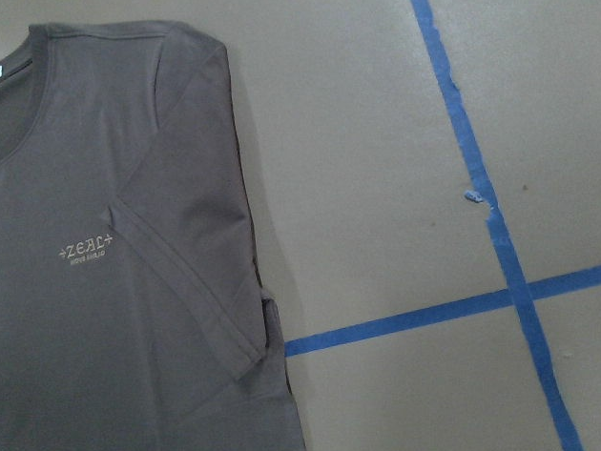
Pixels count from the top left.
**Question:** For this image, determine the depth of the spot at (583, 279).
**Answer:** around 9.4 in

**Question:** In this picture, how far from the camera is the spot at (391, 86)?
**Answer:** around 11.2 in

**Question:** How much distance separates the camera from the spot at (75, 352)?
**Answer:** around 13.5 in

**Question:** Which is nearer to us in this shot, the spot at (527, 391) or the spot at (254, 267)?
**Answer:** the spot at (527, 391)

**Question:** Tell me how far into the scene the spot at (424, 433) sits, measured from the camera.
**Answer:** around 10.1 in

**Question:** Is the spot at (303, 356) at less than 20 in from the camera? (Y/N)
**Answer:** Y

